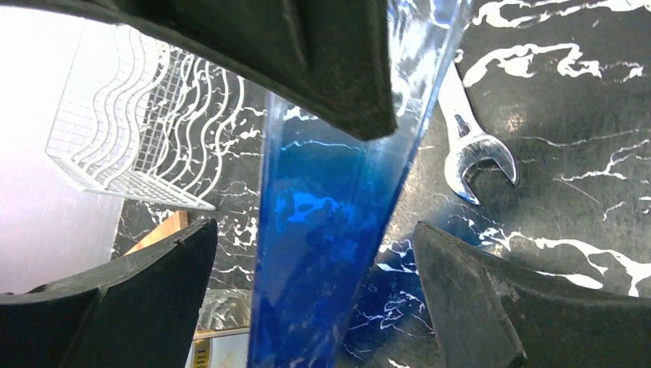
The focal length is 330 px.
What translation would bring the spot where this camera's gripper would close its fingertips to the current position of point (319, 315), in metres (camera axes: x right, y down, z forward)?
(0.003, 0.045, 0.011)

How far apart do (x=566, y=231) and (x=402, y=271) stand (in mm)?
105

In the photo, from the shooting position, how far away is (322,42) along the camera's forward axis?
0.297 ft

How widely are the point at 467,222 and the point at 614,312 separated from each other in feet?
0.60

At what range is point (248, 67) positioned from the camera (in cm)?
9.1

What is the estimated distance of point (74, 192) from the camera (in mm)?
564

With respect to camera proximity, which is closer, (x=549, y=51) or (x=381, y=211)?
(x=381, y=211)

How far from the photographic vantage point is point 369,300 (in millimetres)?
257

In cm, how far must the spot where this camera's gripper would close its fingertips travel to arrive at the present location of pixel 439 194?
12.7

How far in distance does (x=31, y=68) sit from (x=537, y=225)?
0.70 metres

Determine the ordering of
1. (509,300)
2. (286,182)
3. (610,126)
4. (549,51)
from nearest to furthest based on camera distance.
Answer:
1. (509,300)
2. (286,182)
3. (610,126)
4. (549,51)

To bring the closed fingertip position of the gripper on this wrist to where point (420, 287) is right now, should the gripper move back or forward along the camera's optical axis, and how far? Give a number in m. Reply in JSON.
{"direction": "forward", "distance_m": 0.085}

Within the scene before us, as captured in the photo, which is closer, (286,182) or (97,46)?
(286,182)

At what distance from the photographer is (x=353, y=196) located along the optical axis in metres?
0.14

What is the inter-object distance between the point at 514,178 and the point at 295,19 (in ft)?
0.59

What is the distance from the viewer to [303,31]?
0.09m

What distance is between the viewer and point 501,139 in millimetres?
219

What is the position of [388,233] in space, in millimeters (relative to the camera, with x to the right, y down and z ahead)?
(54, 36, 258)

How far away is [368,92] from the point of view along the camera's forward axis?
0.10m

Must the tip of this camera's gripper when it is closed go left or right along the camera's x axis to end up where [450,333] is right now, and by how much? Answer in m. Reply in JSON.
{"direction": "right", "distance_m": 0.045}

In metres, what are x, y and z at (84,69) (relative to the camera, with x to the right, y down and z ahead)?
(-0.402, -0.202, 0.560)

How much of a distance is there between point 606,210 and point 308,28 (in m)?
0.19

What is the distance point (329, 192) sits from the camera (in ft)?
0.44

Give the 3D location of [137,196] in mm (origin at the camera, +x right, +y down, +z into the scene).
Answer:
(-188, 10, 340)

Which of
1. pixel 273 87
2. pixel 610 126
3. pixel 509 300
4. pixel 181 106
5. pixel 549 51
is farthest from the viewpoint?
pixel 181 106

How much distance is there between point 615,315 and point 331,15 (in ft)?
0.28
